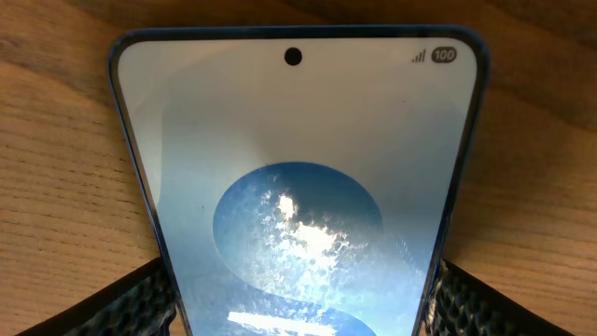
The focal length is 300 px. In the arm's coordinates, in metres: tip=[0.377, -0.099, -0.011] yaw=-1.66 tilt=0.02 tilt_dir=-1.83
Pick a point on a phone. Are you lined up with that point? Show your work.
Phone: at (297, 125)
Where the gripper would land: (298, 275)
Gap right in the image ≈ -0.001 m
Gap up in the image ≈ 0.051 m
Image right, in the arm's axes = (cos(yaw), sin(yaw)) = (cos(-1.66), sin(-1.66)) = (-0.089, -0.996)
Image up, in the arm's axes = (-sin(yaw), cos(yaw)) = (0.996, -0.089)
Move = gap right × image right + gap up × image up = -0.001 × (-0.089, -0.996) + 0.051 × (0.996, -0.089) = (0.051, -0.004) m
New position = tip + move = (0.377, -0.099) + (0.051, -0.004) = (0.428, -0.103) m
Length of the move = √(0.051² + (-0.004)²) = 0.051 m
Lined up (within 0.02 m)? 0.051 ≥ 0.02, so no
